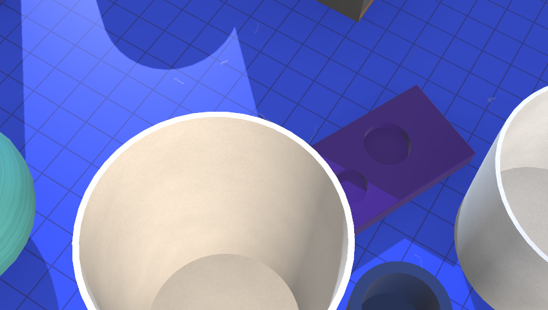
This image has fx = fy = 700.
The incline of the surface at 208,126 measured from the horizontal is 90 degrees.
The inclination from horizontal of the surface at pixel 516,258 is 87 degrees.
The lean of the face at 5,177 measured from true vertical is 26 degrees.
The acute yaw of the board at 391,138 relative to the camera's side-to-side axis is 34 degrees.
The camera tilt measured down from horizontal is 64 degrees.
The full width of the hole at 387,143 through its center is 2 cm.
